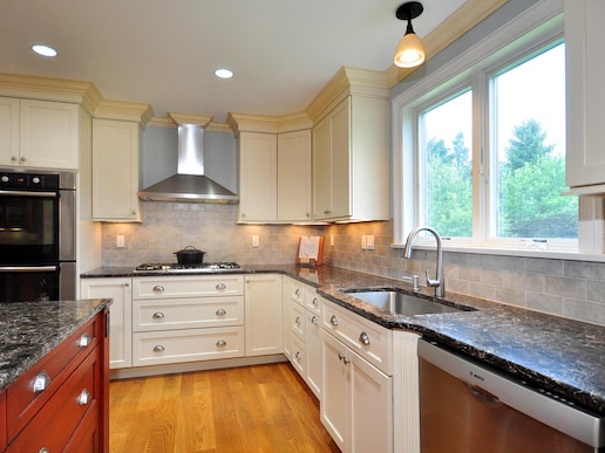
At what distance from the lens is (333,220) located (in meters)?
2.76

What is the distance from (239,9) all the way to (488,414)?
2.06m

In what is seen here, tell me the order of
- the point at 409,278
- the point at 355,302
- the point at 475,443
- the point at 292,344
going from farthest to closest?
the point at 292,344 > the point at 409,278 > the point at 355,302 > the point at 475,443

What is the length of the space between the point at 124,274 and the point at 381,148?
230 centimetres

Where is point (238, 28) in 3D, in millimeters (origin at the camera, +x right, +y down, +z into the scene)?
(-375, -1151, 1899)

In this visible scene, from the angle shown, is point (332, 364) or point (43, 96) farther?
point (43, 96)

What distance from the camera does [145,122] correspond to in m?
3.20

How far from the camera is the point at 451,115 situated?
2.12 m

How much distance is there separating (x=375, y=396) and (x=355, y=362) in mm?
186

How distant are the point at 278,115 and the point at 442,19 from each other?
1.72 meters

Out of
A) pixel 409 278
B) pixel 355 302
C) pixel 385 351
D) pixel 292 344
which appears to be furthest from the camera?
pixel 292 344

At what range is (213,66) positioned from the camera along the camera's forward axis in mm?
2313

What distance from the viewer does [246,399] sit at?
94.9 inches

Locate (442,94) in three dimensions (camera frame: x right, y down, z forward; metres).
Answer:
(0.89, -0.85, 2.15)

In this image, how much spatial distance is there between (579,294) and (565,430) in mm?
755

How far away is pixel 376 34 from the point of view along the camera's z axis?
1.99m

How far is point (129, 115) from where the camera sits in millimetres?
2958

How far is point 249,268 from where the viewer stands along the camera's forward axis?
3.16 m

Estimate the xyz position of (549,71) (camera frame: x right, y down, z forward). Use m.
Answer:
(1.10, -0.70, 1.53)

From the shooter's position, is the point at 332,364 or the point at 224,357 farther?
the point at 224,357

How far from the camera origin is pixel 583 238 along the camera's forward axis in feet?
4.30

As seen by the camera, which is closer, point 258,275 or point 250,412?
point 250,412

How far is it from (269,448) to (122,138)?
2757 mm
